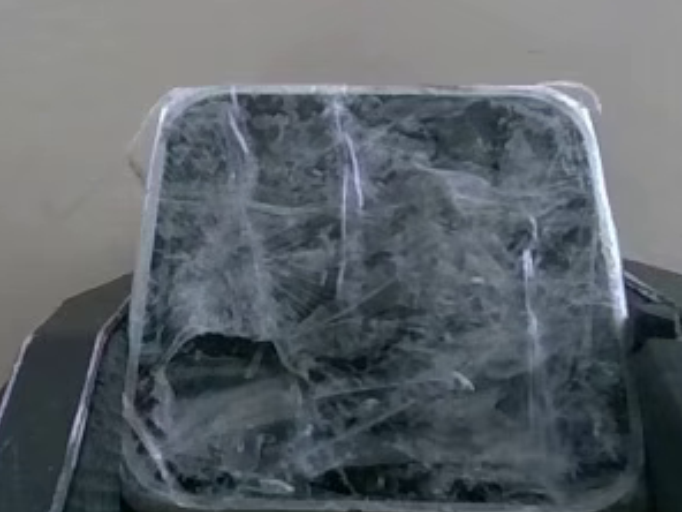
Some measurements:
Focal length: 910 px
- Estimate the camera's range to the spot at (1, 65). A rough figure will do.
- About 13 centimeters from the camera.
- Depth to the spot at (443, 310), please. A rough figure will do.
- Approximately 8 centimeters.
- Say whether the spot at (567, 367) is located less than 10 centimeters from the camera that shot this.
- Yes
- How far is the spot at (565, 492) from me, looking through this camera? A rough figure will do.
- That's 7 centimeters.
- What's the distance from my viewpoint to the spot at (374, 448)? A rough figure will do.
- It's 7 centimeters away.
